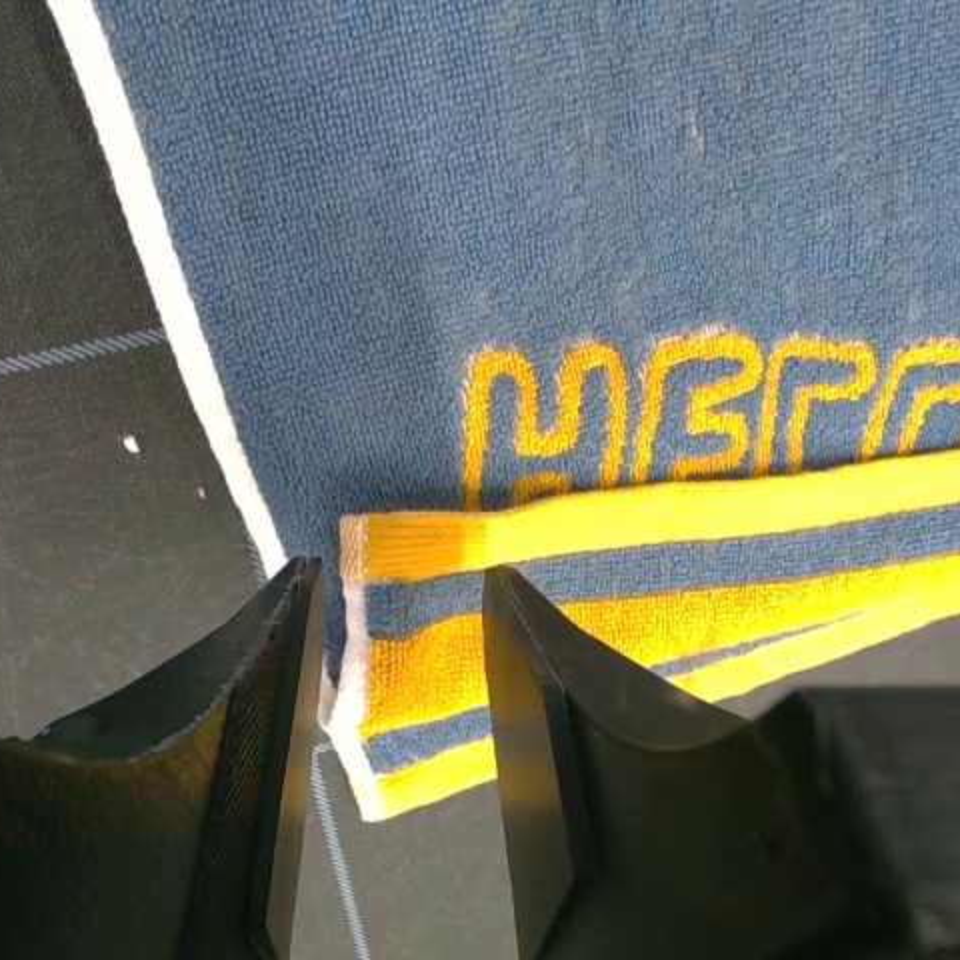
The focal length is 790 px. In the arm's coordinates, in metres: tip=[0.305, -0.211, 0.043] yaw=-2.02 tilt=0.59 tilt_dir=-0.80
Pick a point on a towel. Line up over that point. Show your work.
Towel: pixel (651, 305)
Spot straight below the gripper: (386, 549)
Error right in the image ~ 0.057 m
Error up in the image ~ 0.048 m
Image right, in the arm's axes = (cos(yaw), sin(yaw)) = (cos(-2.02), sin(-2.02)) = (-0.434, -0.901)
Image up, in the arm's axes = (-sin(yaw), cos(yaw)) = (0.901, -0.434)
Move = error right * image right + error up * image up = 0.057 * (-0.434, -0.901) + 0.048 * (0.901, -0.434) = (0.019, -0.072) m
Target = tip + move = (0.305, -0.211) + (0.019, -0.072) = (0.324, -0.283) m
Distance to move = sqrt(0.019**2 + (-0.072)**2) = 0.074 m
Lined up before the move (within 0.02 m)? 0.074 >= 0.02, so no
